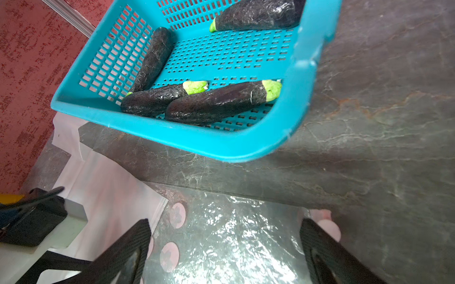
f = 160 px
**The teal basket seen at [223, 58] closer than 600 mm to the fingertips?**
yes

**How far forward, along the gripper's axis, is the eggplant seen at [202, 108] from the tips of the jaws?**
Roughly 122 mm.

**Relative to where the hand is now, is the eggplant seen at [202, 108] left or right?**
The answer is left.

